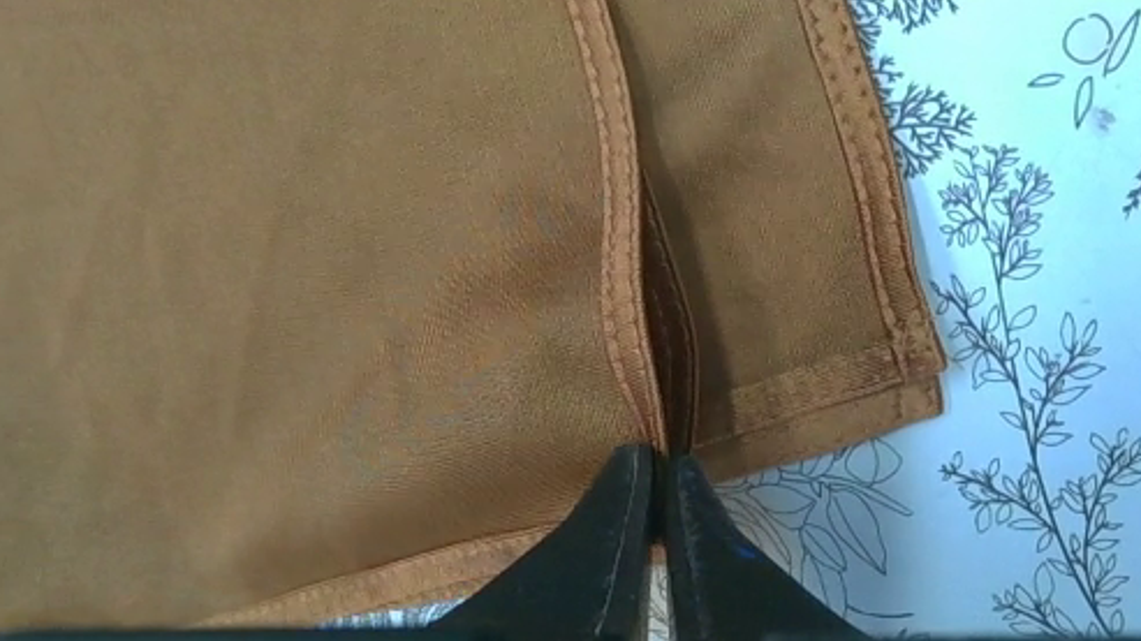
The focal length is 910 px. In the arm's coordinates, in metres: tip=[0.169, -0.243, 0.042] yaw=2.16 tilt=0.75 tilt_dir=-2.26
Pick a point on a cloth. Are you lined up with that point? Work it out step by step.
Cloth: pixel (420, 156)
Spot straight below the gripper: (682, 448)
Offset right in the picture ≈ -0.055 m
Offset up in the picture ≈ 0.053 m
Picture right, in the arm's axes = (cos(yaw), sin(yaw)) = (cos(2.16), sin(2.16)) = (-0.556, 0.831)
Picture up, in the arm's axes = (-sin(yaw), cos(yaw)) = (-0.831, -0.556)
Move = offset right × picture right + offset up × picture up = -0.055 × (-0.556, 0.831) + 0.053 × (-0.831, -0.556) = (-0.013, -0.075) m
Target = tip + move = (0.169, -0.243) + (-0.013, -0.075) = (0.156, -0.318) m
Distance to move = √((-0.013)² + (-0.075)²) = 0.076 m
Lined up (within 0.02 m)? 0.076 ≥ 0.02, so no
